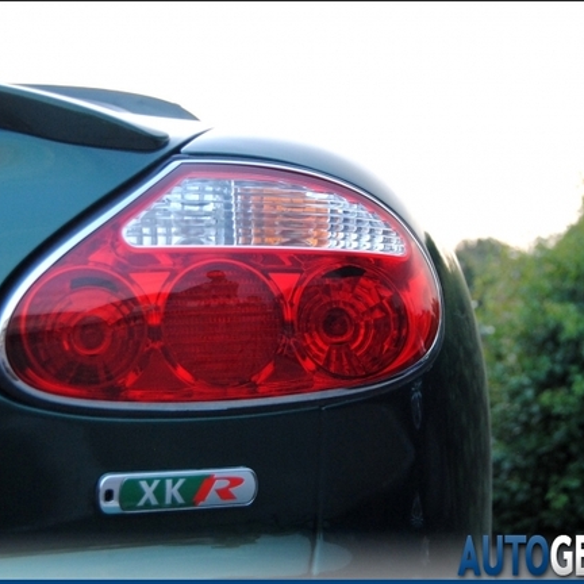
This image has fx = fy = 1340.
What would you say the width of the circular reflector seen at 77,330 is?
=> That'd be about 10.4 centimetres.
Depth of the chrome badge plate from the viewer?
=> Roughly 100.1 centimetres.
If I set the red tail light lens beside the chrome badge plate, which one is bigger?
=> The red tail light lens is the larger one.
